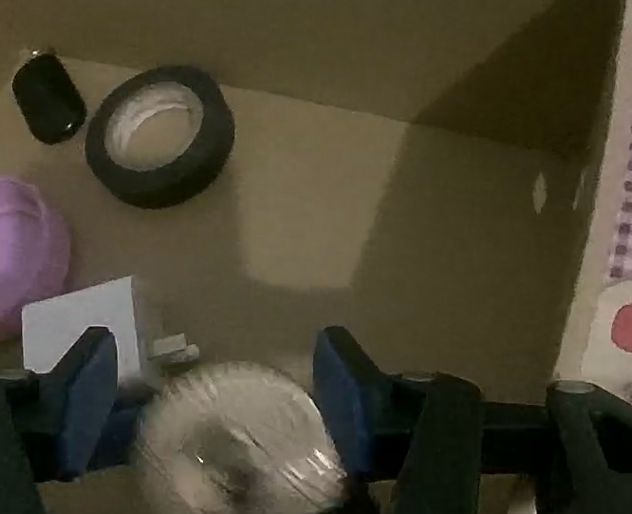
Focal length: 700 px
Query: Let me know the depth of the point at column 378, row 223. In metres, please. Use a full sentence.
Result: Seen from the camera, the point at column 378, row 223 lies at a depth of 0.264 m.
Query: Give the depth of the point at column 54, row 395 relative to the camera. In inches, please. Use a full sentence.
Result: The camera is separated from the point at column 54, row 395 by 3.8 in.
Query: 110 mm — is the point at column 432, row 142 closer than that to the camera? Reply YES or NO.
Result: NO
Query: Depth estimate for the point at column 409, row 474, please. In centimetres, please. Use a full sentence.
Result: The point at column 409, row 474 appears at a camera distance of 7.6 cm.
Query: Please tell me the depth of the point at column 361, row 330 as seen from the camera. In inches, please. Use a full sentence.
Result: Seen from the camera, the point at column 361, row 330 lies at a depth of 9.8 in.
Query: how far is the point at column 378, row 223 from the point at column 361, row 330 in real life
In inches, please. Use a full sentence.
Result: The vector from the point at column 361, row 330 to the point at column 378, row 223 has a length of 1.6 in.
